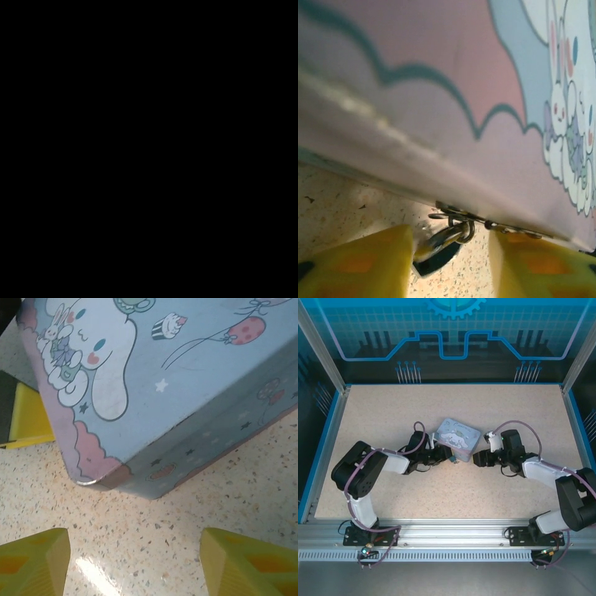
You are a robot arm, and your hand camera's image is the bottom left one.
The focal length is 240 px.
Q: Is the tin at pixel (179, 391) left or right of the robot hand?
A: right
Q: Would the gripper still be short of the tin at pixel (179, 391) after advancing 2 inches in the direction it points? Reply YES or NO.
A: NO
